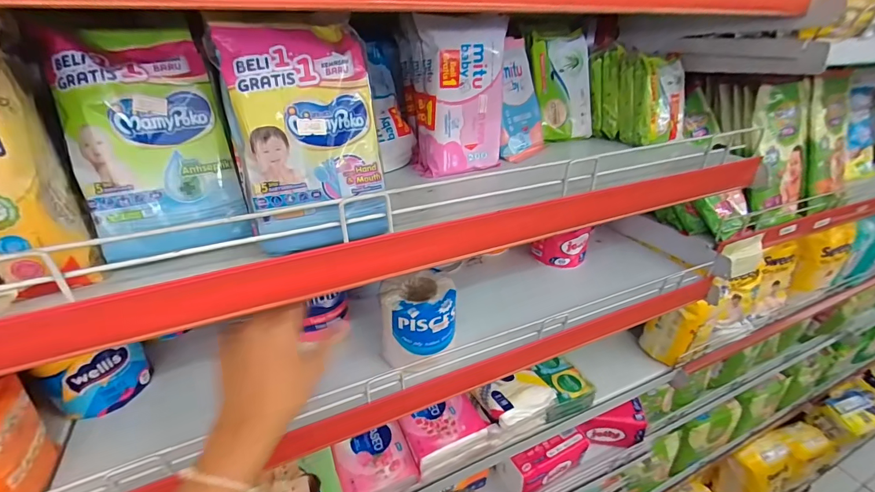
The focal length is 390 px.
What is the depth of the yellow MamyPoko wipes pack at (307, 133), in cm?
33.4
